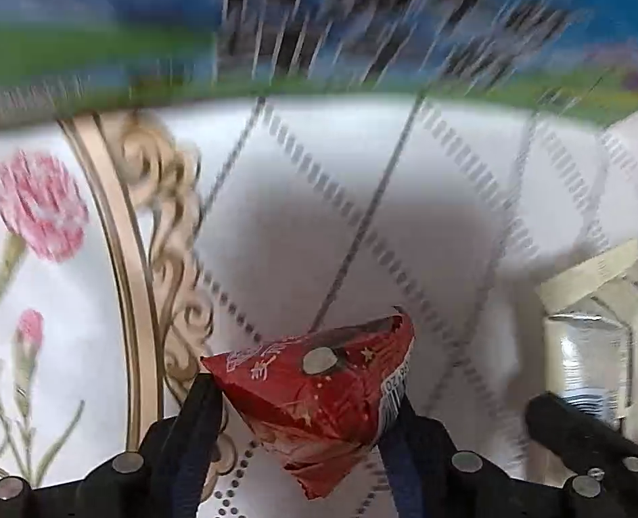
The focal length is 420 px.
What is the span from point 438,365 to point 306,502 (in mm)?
78

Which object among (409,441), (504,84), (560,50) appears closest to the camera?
(409,441)

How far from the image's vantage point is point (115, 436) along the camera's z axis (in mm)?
136

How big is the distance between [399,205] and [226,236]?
0.067 meters

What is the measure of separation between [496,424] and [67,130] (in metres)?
0.218

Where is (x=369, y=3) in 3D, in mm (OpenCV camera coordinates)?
(16, -76, 106)

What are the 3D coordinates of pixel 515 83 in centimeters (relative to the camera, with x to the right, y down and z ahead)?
(8.7, -7.8, 15.8)

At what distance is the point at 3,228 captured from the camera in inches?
5.14

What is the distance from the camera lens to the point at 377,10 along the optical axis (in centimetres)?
11.0

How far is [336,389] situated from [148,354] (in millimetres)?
86

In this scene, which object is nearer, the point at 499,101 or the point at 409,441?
the point at 409,441

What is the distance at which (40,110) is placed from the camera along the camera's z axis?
0.128 metres

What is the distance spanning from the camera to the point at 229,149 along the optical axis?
151 mm

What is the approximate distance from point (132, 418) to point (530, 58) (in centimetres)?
20.9

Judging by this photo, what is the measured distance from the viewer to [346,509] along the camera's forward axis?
0.152 m

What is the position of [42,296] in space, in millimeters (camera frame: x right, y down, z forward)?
(-105, 14, 133)

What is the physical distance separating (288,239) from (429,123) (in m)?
0.078

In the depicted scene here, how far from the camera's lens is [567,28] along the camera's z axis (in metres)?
0.113

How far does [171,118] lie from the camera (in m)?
0.148

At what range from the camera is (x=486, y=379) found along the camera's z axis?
0.532ft

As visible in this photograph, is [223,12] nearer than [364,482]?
Yes

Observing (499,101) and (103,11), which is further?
(499,101)

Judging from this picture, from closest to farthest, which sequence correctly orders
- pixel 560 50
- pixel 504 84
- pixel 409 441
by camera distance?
pixel 409 441 → pixel 560 50 → pixel 504 84
